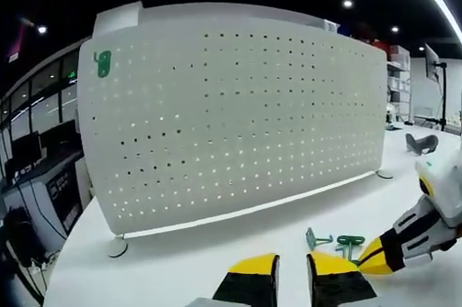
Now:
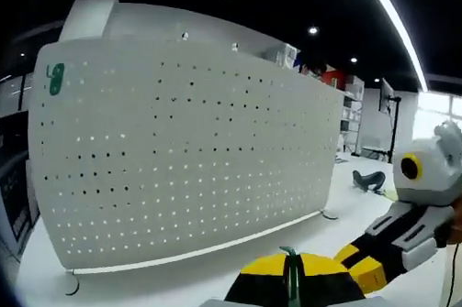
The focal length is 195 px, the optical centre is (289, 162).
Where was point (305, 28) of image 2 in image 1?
[339, 3]
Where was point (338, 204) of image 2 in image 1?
[393, 165]
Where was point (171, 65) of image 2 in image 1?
[215, 37]
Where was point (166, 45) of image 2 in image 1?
[206, 20]
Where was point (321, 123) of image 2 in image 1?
[366, 81]
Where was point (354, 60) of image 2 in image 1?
[395, 29]
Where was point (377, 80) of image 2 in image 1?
[421, 48]
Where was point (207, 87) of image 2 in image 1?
[251, 51]
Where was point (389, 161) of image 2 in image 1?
[442, 129]
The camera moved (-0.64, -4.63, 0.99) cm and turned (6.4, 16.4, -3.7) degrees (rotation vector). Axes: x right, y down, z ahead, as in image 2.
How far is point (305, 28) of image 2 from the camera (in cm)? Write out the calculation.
Match in image 1: (339, 3)
Lens distortion: too large to triangulate
Depth ≈ 310.6 cm
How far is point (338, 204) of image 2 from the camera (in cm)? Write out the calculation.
Match in image 1: (393, 165)
Lens distortion: too large to triangulate
Depth ≈ 66.5 cm
